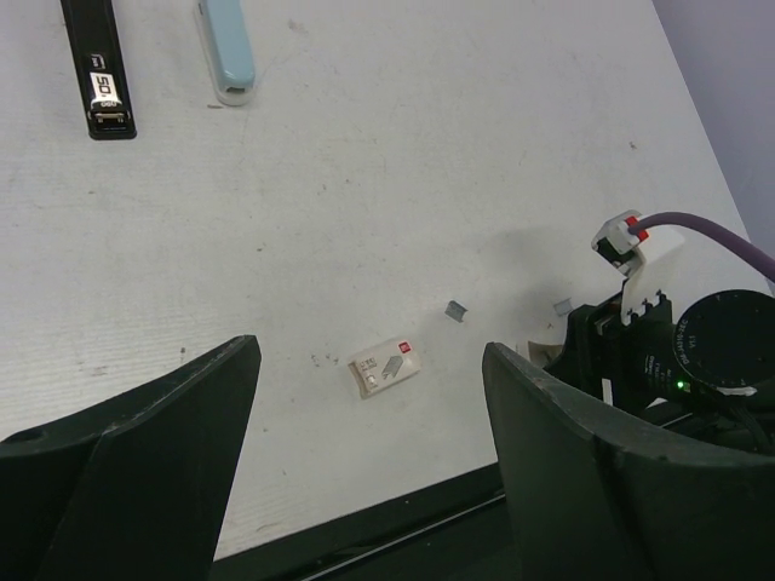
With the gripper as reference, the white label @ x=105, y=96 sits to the left.
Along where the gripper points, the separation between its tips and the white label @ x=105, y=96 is 236 millimeters.
